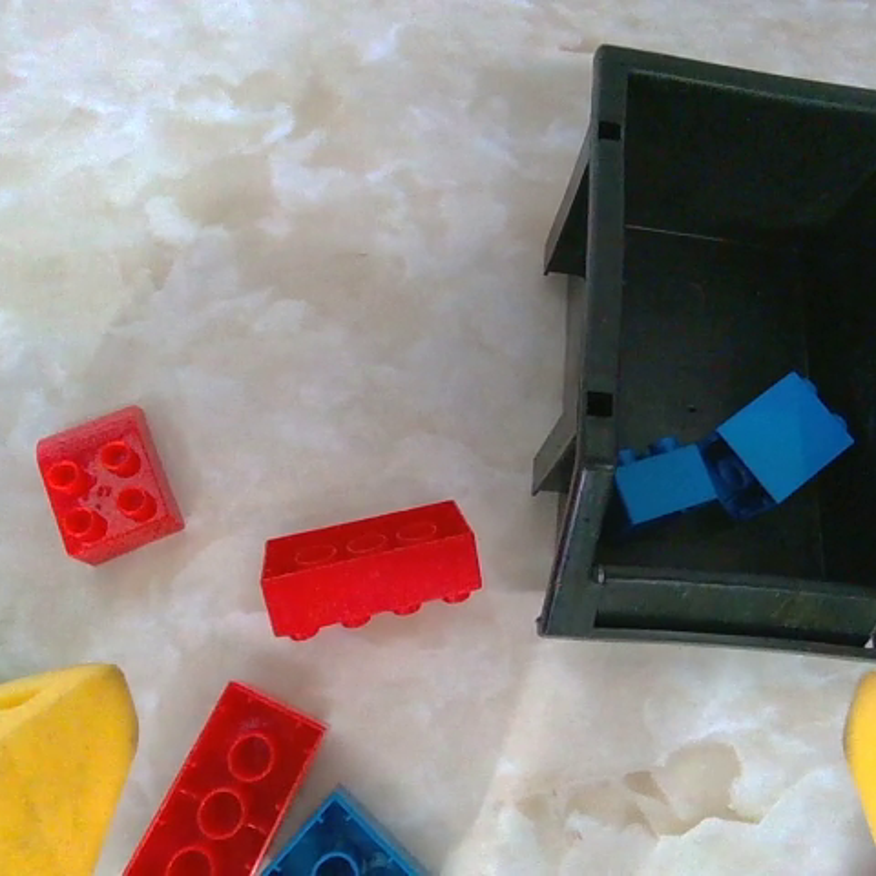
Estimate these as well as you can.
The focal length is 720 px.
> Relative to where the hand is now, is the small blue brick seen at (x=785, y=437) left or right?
right
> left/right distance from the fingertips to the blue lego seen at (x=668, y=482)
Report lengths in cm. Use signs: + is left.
-5.8
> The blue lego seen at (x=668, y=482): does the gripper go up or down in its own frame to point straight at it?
down
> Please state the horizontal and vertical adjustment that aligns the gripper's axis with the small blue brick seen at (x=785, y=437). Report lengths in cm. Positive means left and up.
[-9.9, -3.1]
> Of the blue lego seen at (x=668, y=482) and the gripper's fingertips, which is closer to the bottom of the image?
the gripper's fingertips
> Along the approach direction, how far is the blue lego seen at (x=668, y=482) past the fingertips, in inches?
5.3
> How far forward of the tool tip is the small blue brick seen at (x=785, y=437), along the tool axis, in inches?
5.8
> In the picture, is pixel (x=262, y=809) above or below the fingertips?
below
